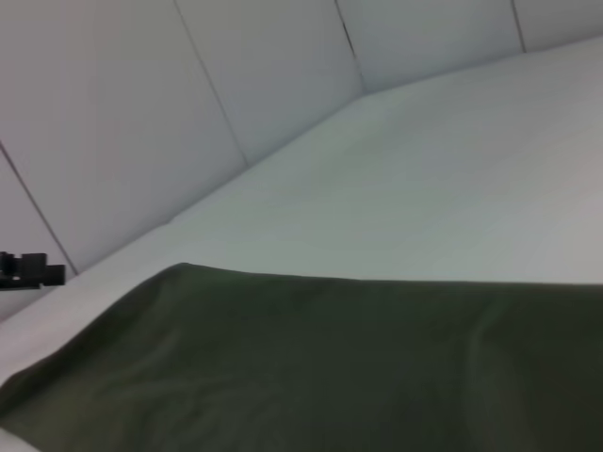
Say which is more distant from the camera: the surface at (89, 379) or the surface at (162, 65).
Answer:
The surface at (162, 65)
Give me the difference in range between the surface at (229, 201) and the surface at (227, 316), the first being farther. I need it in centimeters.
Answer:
43.6 centimeters
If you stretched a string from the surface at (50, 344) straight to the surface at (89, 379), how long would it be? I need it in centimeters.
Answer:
21.2 centimeters
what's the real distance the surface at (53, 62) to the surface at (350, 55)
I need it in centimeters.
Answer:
66.0 centimeters
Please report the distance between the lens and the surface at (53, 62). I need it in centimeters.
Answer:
88.2 centimeters
